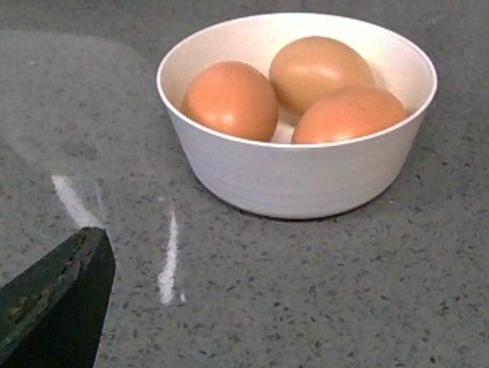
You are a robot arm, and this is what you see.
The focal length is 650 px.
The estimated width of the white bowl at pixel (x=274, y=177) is 10 centimetres.
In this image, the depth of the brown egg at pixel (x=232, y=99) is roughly 27 centimetres.
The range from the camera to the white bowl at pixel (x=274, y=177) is 24 centimetres.
